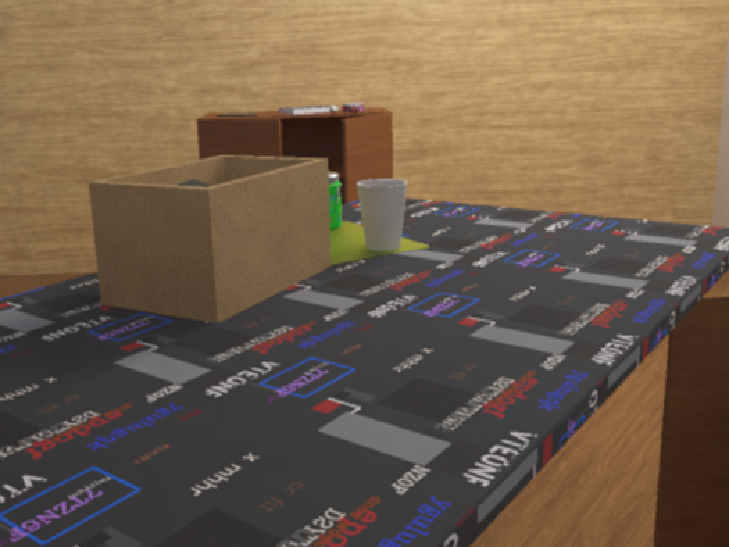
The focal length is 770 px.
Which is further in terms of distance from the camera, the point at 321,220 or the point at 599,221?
the point at 599,221

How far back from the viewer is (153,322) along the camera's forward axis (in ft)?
3.19

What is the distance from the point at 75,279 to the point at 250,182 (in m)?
0.37

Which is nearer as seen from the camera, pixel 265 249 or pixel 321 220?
pixel 265 249

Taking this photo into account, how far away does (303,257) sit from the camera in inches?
44.91

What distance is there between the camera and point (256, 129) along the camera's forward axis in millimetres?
2793

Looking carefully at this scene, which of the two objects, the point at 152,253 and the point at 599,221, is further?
the point at 599,221

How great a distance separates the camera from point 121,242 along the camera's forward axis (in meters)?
1.00

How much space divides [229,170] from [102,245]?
29.3 cm

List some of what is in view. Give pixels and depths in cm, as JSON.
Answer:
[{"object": "cup", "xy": [382, 213], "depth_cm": 128.9}]

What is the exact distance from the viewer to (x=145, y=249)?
3.238ft

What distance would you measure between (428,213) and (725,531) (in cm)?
100.1

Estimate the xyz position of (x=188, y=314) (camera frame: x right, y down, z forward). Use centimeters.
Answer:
(-22.7, 5.2, 98.2)

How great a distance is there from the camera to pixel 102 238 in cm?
101.7

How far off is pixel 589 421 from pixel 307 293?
5.687ft

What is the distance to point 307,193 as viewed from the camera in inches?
44.58

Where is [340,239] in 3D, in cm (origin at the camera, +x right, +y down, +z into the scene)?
(-4.3, -6.3, 140.2)

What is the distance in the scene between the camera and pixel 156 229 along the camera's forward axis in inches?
38.21
